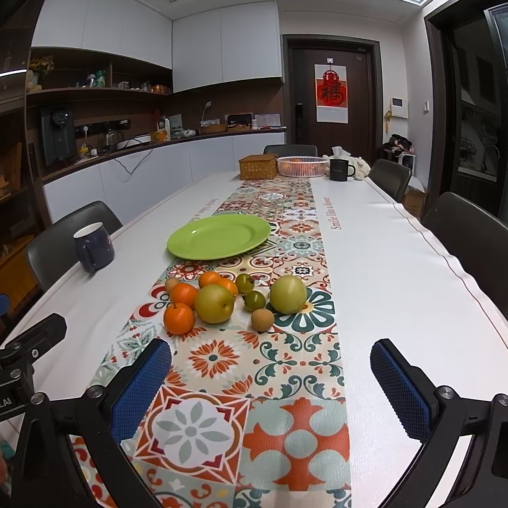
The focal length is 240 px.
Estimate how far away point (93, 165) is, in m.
0.93
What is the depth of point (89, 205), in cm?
59.5
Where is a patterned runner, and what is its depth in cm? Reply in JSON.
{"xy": [244, 423], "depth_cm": 18.6}
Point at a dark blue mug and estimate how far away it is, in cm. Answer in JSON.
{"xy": [94, 246], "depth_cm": 41.0}
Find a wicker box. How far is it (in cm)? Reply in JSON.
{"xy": [255, 167], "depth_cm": 103.3}
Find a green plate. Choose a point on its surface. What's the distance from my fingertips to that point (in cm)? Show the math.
Where the fingertips would meet: at (273, 334), depth: about 12.9 cm
Green plate: at (223, 236), depth: about 51.7 cm
Forward = object depth - fingertip depth = 51.7 - 12.9 = 38.8 cm
Right of the fingertips: about -10.6 cm
Down from the fingertips: about -10.6 cm
Straight-line distance = sqrt(forward^2 + right^2 + down^2) = sqrt(38.8^2 + (-10.6)^2 + (-10.6)^2) = 41.6 cm
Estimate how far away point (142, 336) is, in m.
0.28
